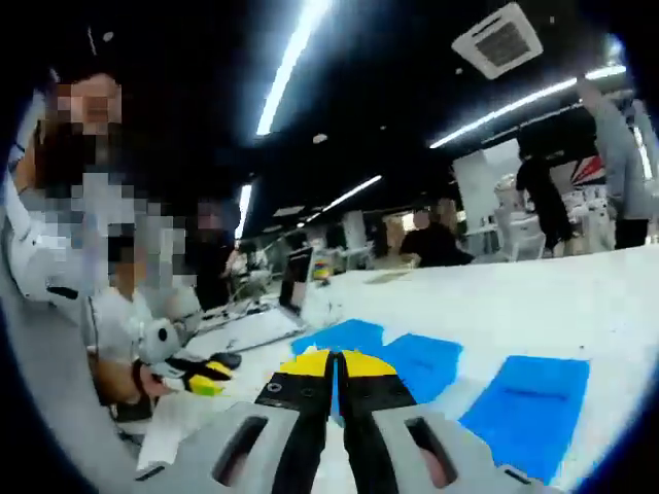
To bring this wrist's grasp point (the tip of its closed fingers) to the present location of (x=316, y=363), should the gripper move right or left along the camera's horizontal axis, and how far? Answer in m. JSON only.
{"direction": "left", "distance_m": 0.020}

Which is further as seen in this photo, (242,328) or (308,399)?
(242,328)

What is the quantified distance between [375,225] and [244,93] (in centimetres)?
370.6

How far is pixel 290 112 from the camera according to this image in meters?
2.30

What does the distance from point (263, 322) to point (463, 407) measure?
662 mm

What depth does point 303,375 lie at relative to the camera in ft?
0.26

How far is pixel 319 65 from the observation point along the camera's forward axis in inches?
61.44

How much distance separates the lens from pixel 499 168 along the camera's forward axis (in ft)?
9.18

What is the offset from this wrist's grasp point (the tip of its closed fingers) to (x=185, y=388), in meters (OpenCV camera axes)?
(-0.228, 0.147, 0.081)

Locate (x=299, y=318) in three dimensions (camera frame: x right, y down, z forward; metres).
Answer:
(-0.107, 0.207, 0.615)

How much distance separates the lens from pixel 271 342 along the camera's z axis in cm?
53.0

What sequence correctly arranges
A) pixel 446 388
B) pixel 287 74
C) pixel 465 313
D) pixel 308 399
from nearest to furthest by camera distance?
pixel 308 399, pixel 446 388, pixel 465 313, pixel 287 74

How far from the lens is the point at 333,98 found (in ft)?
7.03

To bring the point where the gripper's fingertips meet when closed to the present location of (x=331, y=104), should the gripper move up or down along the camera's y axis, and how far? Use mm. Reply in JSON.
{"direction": "up", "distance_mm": 1849}

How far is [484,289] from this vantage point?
0.53m

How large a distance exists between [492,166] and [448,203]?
146.0cm

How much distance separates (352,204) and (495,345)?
15.316 ft

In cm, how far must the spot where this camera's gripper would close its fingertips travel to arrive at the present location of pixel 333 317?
55.5

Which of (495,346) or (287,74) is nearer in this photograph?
(495,346)

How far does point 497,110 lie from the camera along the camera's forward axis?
211.9 cm

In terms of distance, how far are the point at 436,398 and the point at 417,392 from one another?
42mm

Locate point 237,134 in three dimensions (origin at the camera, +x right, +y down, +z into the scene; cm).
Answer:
(-130.6, -153.0, 239.5)

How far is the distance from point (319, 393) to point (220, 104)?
105.24 inches

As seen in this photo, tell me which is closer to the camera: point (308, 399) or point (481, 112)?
point (308, 399)

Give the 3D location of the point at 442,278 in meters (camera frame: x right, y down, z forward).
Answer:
(0.429, 0.119, 0.792)

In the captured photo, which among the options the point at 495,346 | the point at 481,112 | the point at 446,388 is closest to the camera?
the point at 446,388

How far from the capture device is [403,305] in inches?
24.61
